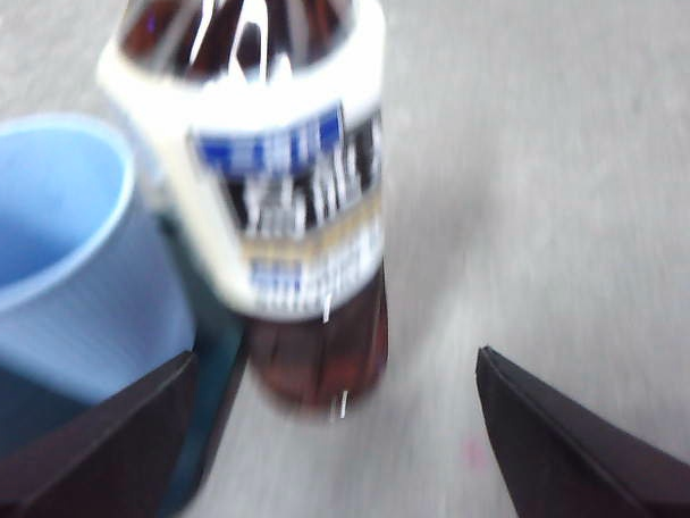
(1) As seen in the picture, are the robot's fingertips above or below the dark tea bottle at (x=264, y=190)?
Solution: Below.
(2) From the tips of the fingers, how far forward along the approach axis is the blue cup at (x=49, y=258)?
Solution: 10.3 centimetres.
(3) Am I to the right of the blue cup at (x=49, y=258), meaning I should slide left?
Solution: Yes.
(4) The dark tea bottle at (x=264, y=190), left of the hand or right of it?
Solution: Left.
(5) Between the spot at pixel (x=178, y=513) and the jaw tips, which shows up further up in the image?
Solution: The jaw tips.
